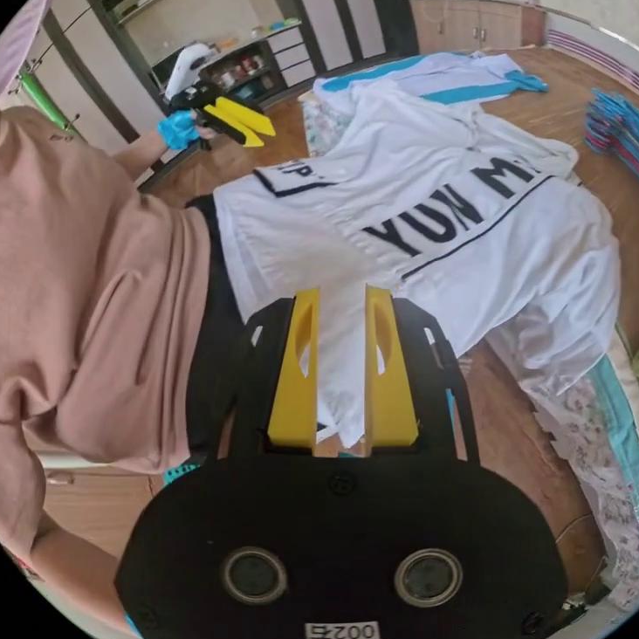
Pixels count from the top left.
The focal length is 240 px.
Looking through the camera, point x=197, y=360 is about 0.307m away.
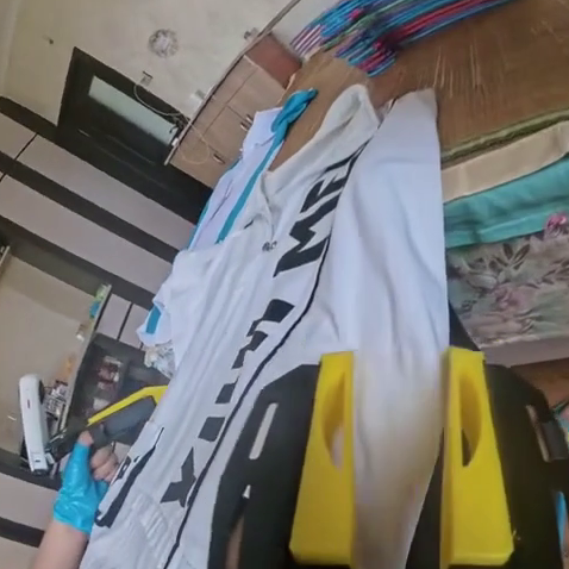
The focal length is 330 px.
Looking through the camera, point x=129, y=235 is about 4.116m away.
